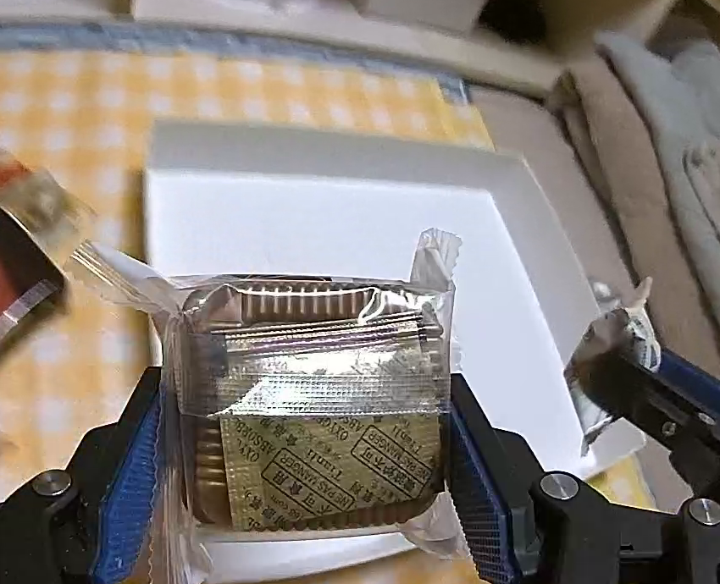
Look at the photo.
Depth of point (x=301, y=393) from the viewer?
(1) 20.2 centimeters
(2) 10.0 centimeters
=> 2
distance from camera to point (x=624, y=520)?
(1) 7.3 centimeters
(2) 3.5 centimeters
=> 1
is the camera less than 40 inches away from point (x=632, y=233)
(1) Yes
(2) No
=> 1
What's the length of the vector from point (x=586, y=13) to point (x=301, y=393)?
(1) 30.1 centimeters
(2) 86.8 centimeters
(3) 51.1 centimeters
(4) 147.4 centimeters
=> 2
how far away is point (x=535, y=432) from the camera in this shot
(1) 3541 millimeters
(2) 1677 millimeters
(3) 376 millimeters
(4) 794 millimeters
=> 3
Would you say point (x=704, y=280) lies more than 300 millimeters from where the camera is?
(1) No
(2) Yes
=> 2
